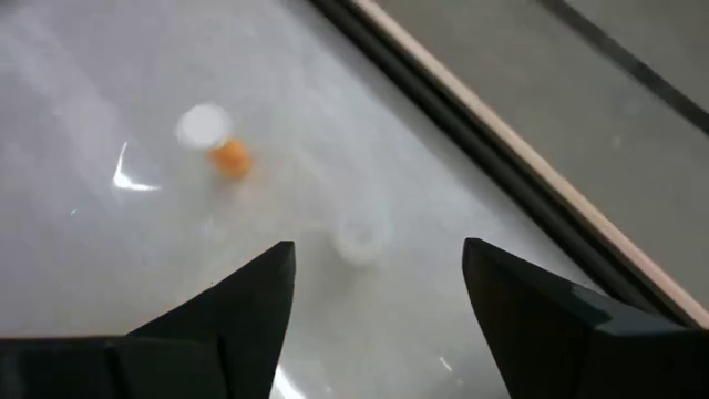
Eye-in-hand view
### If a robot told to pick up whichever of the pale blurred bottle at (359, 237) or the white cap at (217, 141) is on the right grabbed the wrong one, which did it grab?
the white cap

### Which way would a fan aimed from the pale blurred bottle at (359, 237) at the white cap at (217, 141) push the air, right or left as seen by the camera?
left

